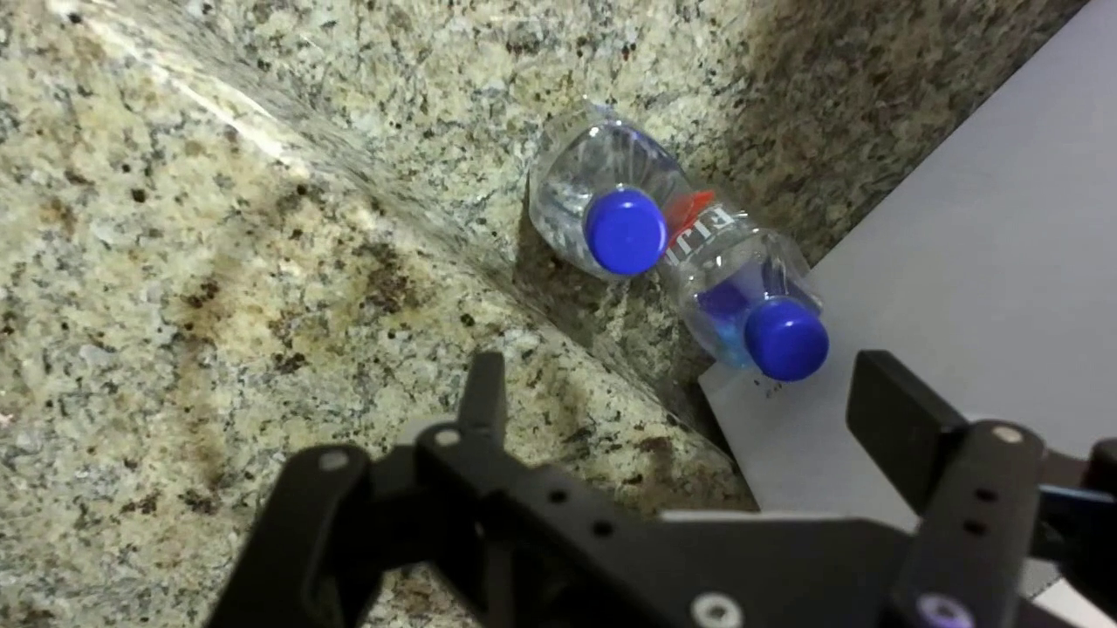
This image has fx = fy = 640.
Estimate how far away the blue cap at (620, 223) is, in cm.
23.6
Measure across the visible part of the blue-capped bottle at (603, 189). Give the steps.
Actual span ≈ 6.5 cm
Endpoints: (573, 264), (631, 123)
Span in the image = √((631 - 573)² + (264 - 123)²) = 152 px
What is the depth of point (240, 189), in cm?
28.2
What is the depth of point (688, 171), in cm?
40.3
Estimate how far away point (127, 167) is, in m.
0.276
